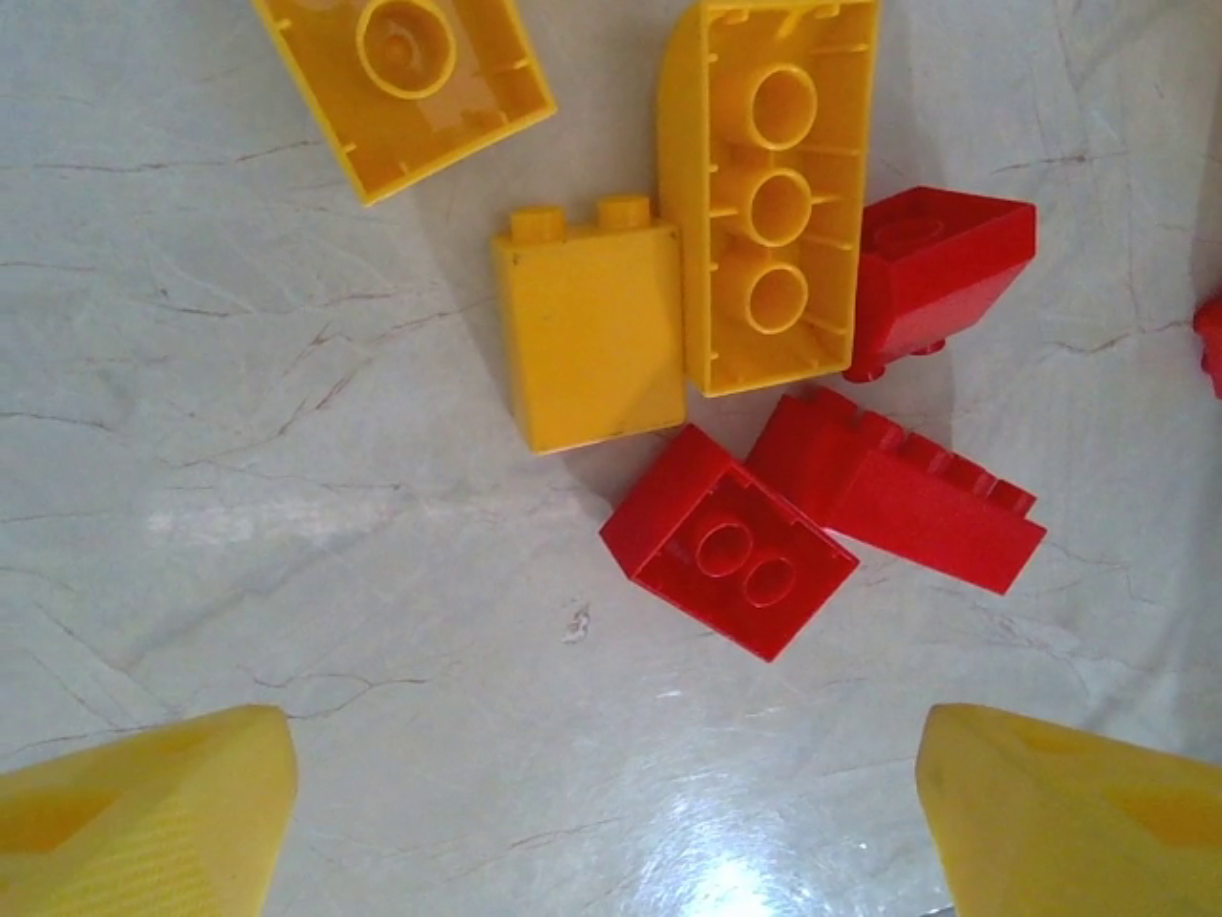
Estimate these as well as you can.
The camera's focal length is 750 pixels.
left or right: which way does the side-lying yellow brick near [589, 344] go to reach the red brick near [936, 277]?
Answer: right
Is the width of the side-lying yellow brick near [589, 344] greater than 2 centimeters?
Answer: Yes.
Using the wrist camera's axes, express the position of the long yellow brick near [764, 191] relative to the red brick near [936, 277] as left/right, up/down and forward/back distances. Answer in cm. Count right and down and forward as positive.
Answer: [-3.1, -1.4, -0.2]
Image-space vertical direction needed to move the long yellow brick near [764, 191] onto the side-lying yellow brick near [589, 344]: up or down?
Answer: down
